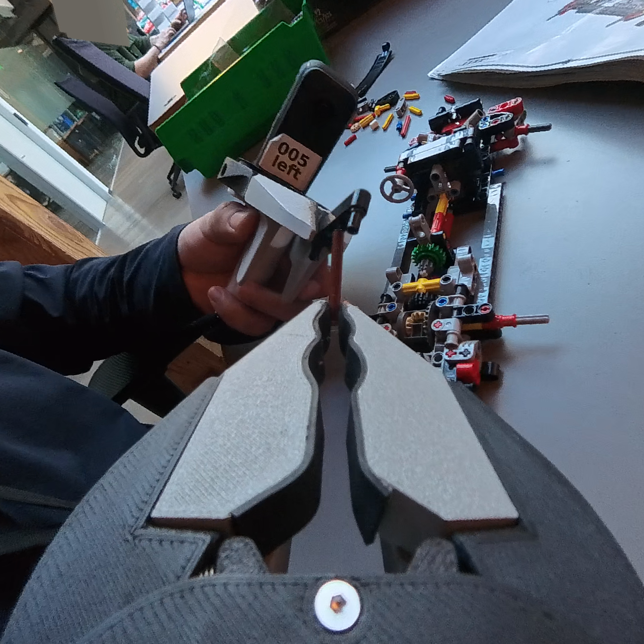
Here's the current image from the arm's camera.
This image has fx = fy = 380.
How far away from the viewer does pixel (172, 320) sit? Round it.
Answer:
37 cm.
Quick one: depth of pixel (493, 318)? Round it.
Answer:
20 cm.
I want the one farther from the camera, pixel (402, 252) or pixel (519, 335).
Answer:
Pixel (402, 252).
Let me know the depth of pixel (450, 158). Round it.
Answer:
26 cm.
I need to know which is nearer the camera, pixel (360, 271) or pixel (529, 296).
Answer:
Pixel (529, 296).
